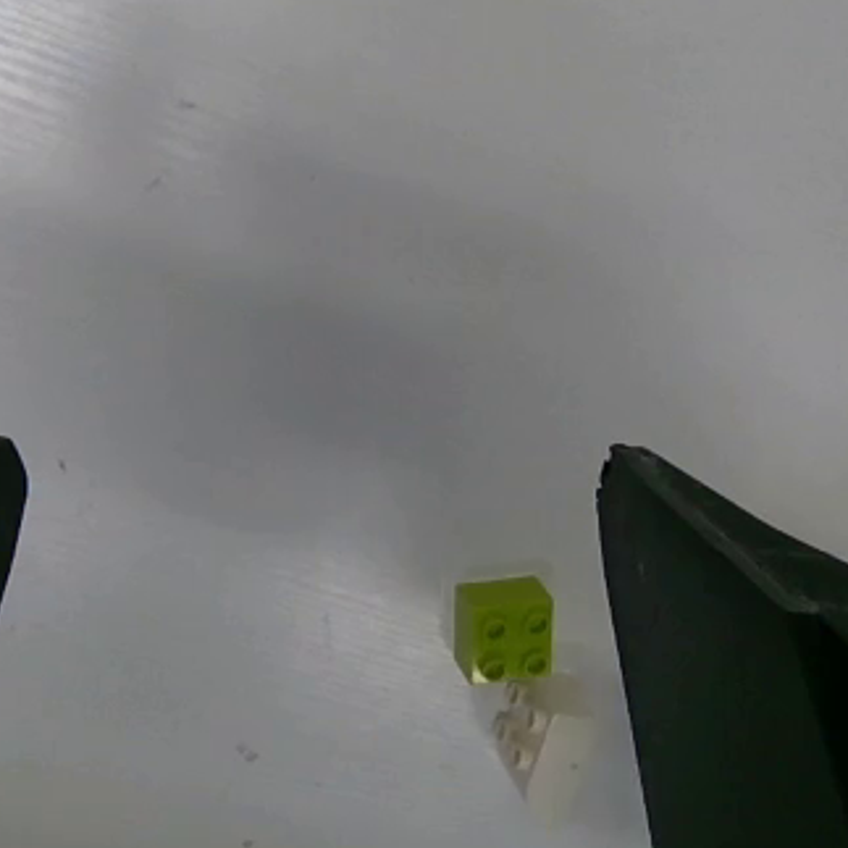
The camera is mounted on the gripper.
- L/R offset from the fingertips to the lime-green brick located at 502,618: 6 cm to the right
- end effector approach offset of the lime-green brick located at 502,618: 8 cm
